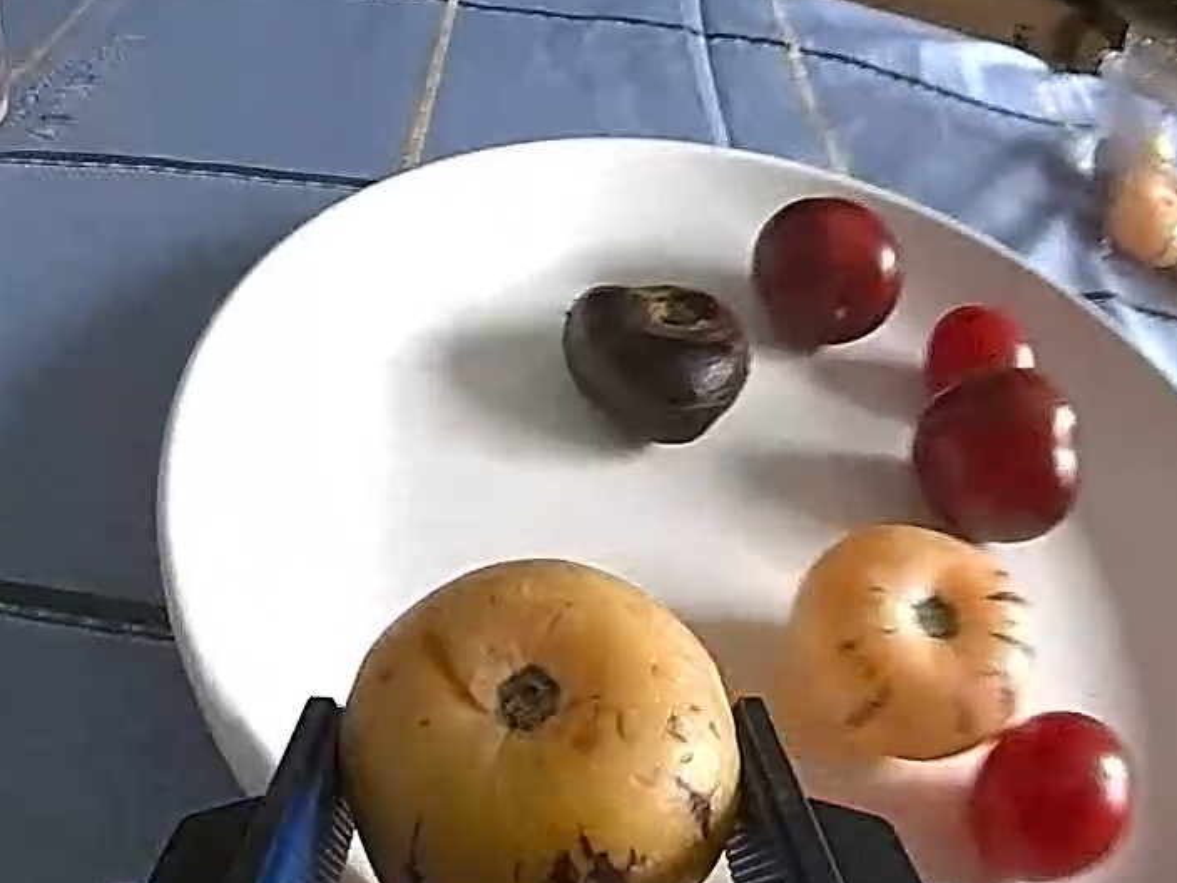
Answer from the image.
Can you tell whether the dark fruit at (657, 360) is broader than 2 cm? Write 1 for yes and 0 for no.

1

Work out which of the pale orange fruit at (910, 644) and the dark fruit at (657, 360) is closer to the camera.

The pale orange fruit

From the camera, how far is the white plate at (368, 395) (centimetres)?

22.1 cm

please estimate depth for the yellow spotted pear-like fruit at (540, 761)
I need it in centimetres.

9.7 cm

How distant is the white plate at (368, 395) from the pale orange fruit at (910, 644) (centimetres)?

12.3 cm

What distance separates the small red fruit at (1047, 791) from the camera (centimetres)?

15.4 cm

